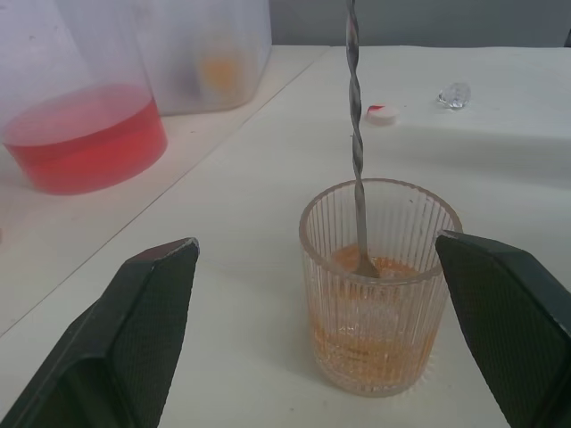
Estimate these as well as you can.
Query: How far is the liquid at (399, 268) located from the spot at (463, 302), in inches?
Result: Somewhere around 4 inches.
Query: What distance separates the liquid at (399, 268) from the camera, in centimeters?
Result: Approximately 19 centimeters.
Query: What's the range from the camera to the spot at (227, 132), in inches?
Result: I'd estimate 18 inches.
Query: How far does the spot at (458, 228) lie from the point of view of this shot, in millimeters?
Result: 142 millimeters, roughly.
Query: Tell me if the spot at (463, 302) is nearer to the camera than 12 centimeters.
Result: yes
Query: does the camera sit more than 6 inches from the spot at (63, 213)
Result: yes
